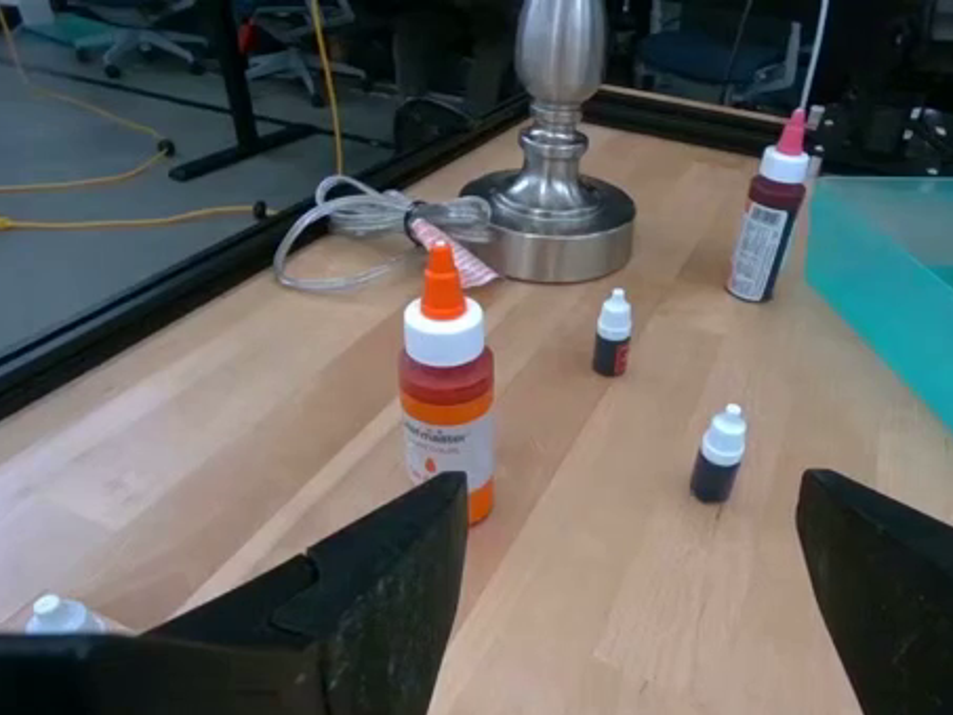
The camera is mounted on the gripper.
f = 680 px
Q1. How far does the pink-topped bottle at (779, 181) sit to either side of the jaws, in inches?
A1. 4.3 in to the right

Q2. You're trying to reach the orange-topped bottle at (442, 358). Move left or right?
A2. left

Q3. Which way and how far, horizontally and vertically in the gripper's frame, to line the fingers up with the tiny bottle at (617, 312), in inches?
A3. 0.4 in to the right / 1.2 in down

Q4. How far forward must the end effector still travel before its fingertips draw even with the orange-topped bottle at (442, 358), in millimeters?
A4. about 125 mm

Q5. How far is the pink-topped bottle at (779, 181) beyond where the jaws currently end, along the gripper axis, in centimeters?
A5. about 32.7 cm

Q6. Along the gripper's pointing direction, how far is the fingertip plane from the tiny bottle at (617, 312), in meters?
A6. about 0.254 m

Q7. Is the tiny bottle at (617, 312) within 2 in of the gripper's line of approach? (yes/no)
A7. yes

